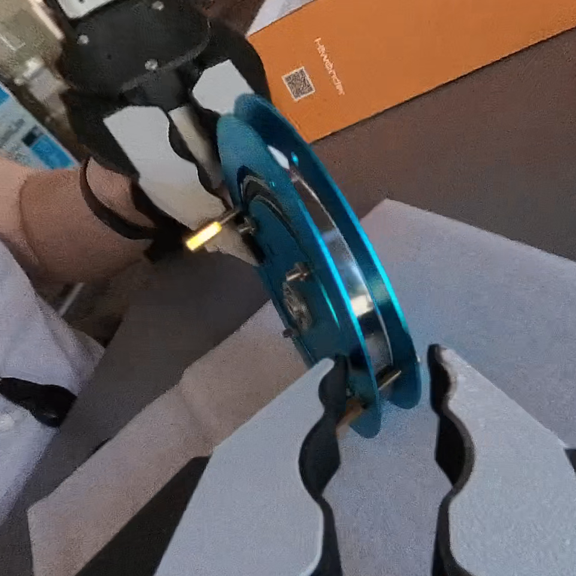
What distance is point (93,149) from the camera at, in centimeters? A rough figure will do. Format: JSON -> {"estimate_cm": 26}
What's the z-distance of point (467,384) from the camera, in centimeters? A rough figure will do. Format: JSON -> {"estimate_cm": 11}
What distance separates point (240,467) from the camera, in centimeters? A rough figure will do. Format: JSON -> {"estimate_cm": 9}
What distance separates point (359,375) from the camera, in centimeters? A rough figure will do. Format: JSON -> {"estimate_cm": 15}
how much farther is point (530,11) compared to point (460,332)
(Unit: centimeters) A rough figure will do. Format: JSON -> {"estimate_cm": 15}
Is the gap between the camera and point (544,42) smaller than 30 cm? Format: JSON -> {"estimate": false}
